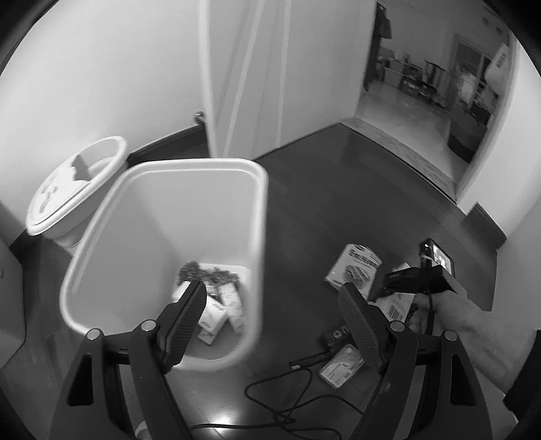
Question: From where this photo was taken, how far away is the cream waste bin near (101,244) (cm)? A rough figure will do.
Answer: 19

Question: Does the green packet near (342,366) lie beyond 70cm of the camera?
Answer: no

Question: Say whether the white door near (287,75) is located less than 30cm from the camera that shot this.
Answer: no

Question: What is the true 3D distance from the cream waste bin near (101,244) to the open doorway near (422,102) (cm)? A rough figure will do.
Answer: 454

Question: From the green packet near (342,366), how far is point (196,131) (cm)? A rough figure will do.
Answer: 85

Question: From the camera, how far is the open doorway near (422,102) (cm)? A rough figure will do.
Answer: 252

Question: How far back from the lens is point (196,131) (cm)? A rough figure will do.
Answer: 71

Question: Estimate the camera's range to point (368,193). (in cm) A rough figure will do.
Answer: 63

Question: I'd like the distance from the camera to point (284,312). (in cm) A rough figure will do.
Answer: 39

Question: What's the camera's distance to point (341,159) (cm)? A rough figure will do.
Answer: 75

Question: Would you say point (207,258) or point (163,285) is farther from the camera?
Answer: point (207,258)

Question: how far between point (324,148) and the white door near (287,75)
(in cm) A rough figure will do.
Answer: 35

